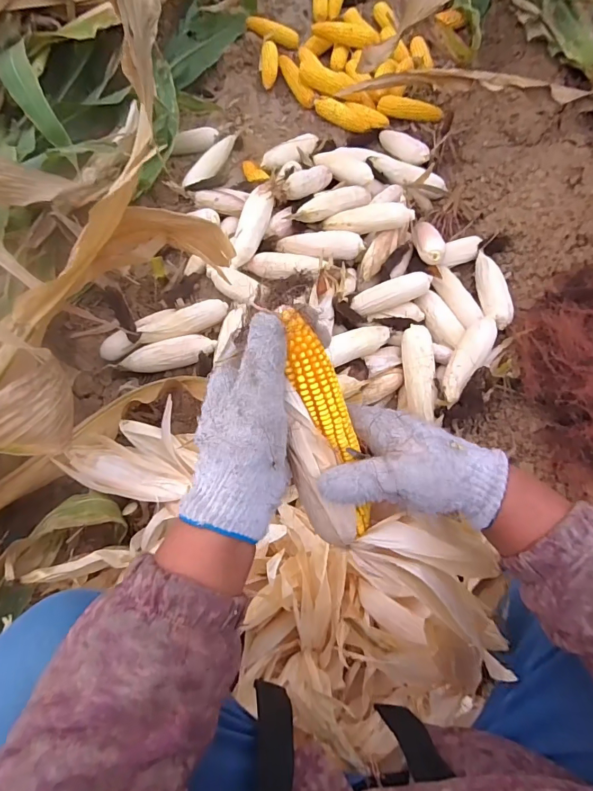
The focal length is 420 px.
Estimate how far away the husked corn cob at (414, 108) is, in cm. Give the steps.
Opposite edges: (376, 105), (443, 115)
True size ≈ 19.7 cm
Size in pixels = √((443 − 376)² + (115 − 105)²) = 68 px
Depth = focal length × true size / size in pixels = 420 × 19.7 / 68 = 121.7 cm
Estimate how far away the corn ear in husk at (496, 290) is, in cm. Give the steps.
Opposite edges: (480, 251), (504, 329)
True size ≈ 17.9 cm
Size in pixels = √((504 − 480)² + (329 − 251)²) = 82 px
Depth = focal length × true size / size in pixels = 420 × 17.9 / 82 = 91.7 cm
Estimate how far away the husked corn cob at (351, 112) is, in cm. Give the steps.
Opposite edges: (314, 108), (389, 125)
True size ≈ 22.5 cm
Size in pixels = √((389 − 314)² + (125 − 108)²) = 77 px
Depth = focal length × true size / size in pixels = 420 × 22.5 / 77 = 122.7 cm
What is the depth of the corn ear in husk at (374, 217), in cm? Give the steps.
Opposite edges: (323, 227), (414, 211)
True size ≈ 20.7 cm
Size in pixels = √((414 − 323)² + (227 − 211)²) = 92 px
Depth = focal length × true size / size in pixels = 420 × 20.7 / 92 = 94.5 cm
